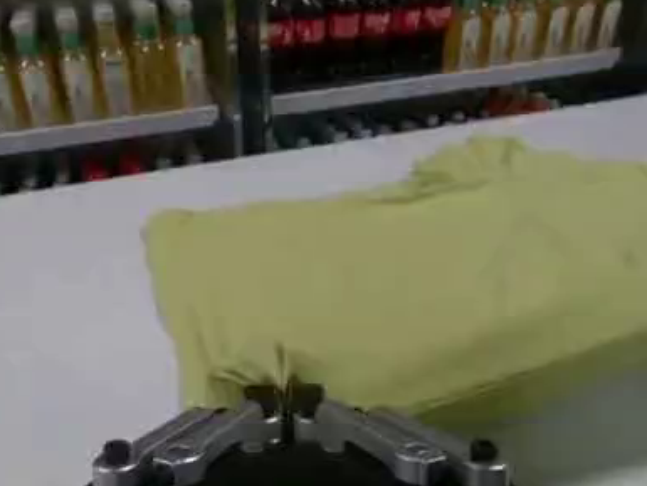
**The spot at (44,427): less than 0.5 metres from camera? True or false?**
True.

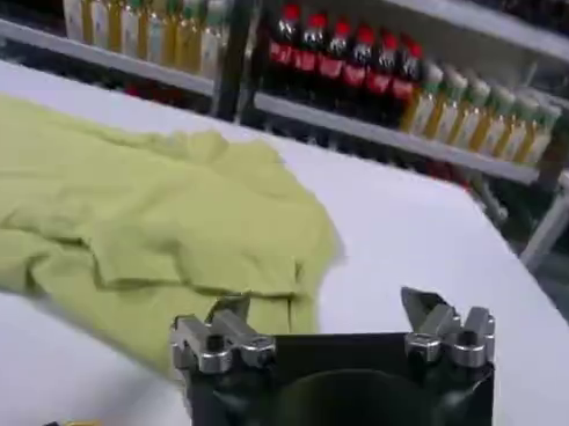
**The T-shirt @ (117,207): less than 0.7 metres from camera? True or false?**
True.

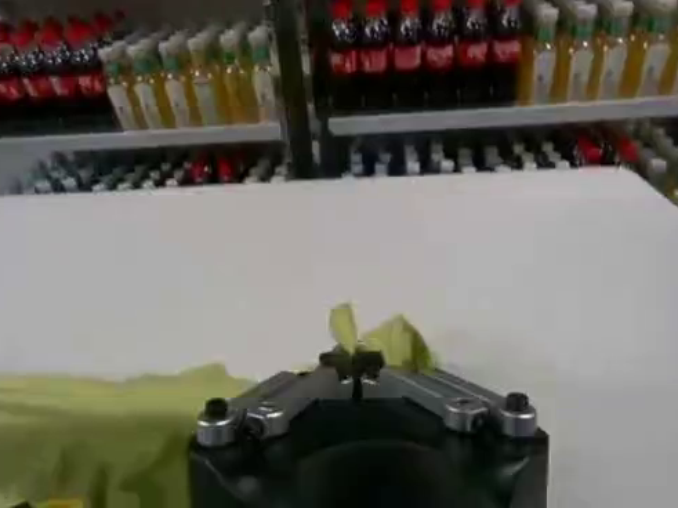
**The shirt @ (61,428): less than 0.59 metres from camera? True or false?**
True.

